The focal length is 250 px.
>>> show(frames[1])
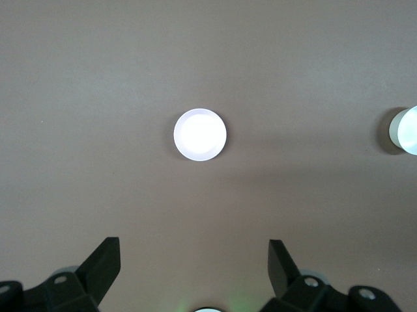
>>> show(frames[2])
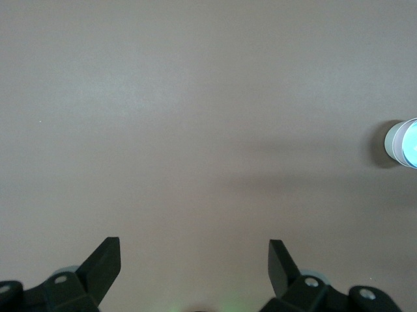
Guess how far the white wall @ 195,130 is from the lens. About 61.1 centimetres
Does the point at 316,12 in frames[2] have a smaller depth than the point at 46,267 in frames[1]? Yes
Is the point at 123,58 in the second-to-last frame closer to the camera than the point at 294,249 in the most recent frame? Yes
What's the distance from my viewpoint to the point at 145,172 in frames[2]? About 62.5 centimetres
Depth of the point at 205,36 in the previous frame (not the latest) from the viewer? About 57.1 centimetres
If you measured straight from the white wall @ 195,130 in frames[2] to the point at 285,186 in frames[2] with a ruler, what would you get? About 26.7 centimetres
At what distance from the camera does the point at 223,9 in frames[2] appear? About 56.8 centimetres
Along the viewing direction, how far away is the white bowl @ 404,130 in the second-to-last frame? About 56.3 centimetres
